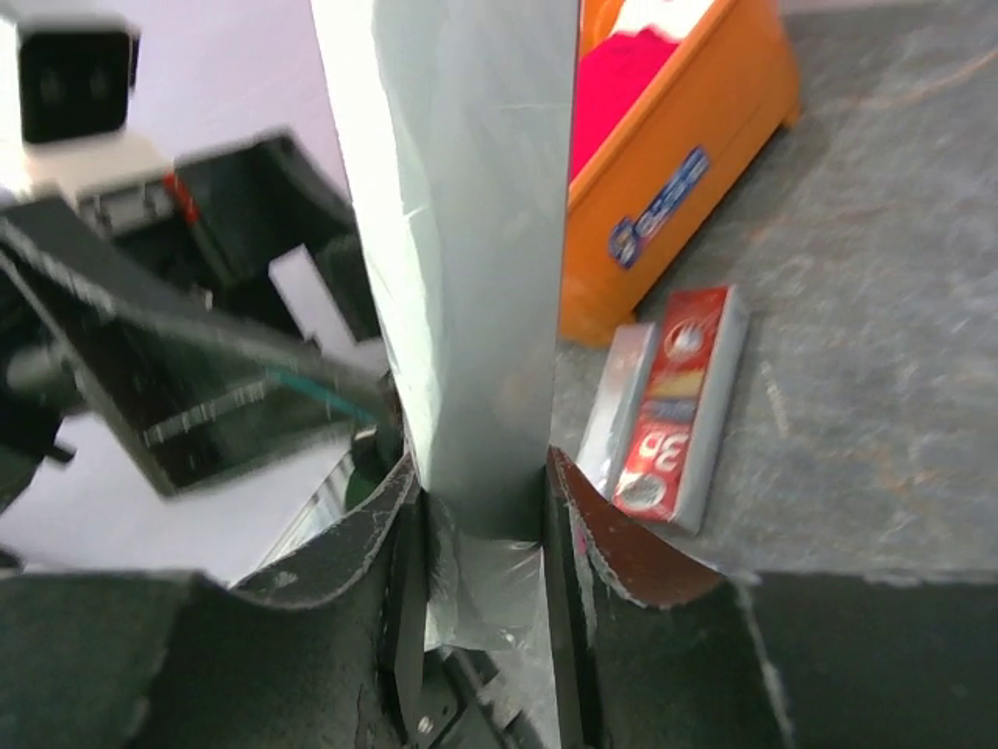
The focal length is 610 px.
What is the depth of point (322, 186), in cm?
26.5
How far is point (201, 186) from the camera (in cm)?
23.5
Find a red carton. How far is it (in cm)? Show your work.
Location: (663, 484)
Edges: (644, 393), (726, 413)
Size in pixels = √((726 − 644)² + (413 − 393)²) = 84 px
Real size ≈ 6.4 cm
Depth = focal length × real size / size in pixels = 610 × 6.4 / 84 = 46.5 cm
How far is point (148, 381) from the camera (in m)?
0.190
